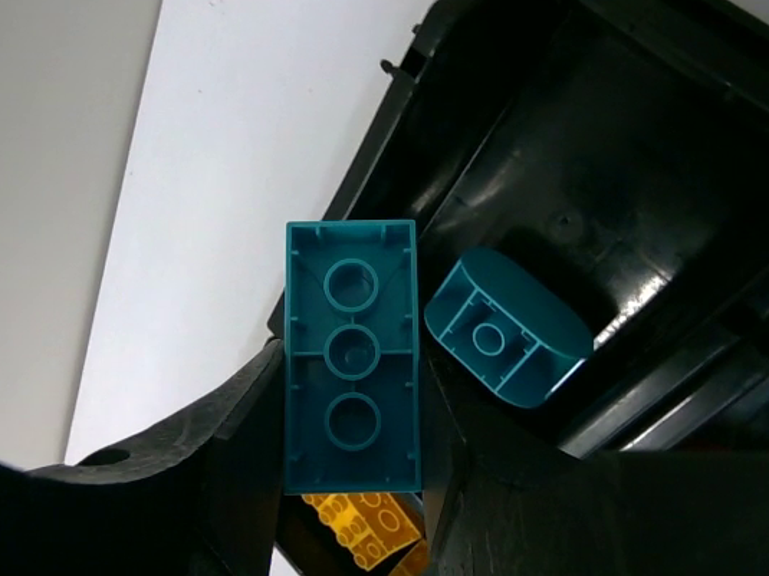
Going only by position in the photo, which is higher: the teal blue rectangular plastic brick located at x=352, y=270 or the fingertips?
The teal blue rectangular plastic brick located at x=352, y=270.
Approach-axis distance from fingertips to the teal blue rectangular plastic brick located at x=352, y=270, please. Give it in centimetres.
0.9
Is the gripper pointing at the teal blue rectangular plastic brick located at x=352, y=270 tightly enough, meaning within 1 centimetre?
No.
